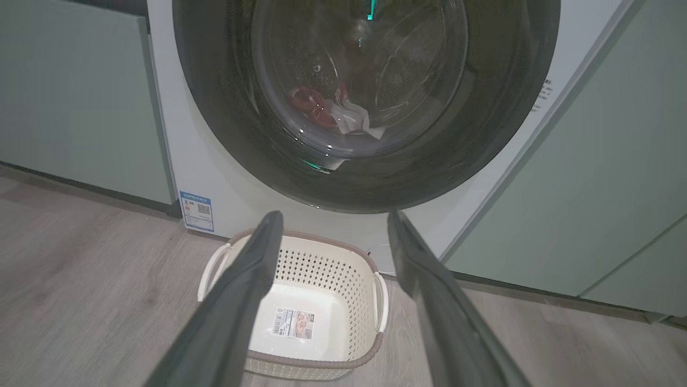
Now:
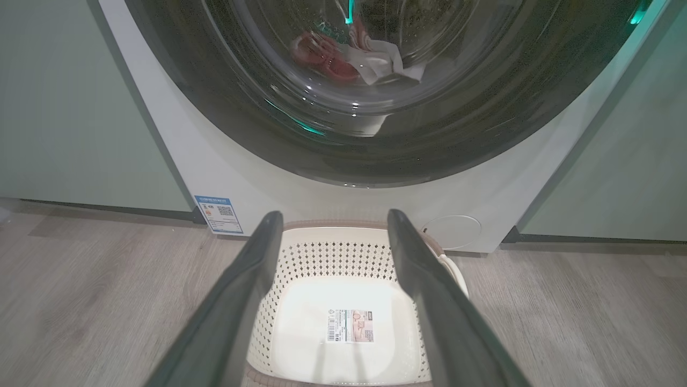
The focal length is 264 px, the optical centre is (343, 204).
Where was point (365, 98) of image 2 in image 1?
[337, 143]
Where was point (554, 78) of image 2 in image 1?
[461, 159]
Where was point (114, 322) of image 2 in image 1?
[76, 292]
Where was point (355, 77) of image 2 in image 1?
[333, 126]
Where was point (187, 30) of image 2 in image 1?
[217, 73]
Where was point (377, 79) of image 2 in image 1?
[349, 131]
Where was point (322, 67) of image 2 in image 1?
[309, 113]
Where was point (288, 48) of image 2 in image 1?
[287, 93]
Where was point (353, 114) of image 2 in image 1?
[326, 154]
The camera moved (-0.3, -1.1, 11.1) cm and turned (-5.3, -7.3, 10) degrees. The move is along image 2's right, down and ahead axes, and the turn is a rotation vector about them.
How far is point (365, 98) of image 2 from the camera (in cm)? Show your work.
Same point in image 1: (337, 143)
Lens distortion: small
Without the rotation = (337, 143) rotated by (5.3, 7.3, -10) degrees = (358, 116)
Shift in y = 116 − 98 = 18 px
Pixels from centre = 116 − 204 = -88 px
Depth = (focal length × move down − pixels from centre × move ahead) ÷ shift = (264 × (-1.1) − (-88) × 11.1) ÷ 18 = (-290.4 − (-976.8)) ÷ 18 = 686.4 ÷ 18 = 38.1 cm
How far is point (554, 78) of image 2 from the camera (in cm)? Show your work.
Same point in image 1: (461, 159)
Lens distortion: too large to triangulate
Estimated depth ≈ 26.9 cm
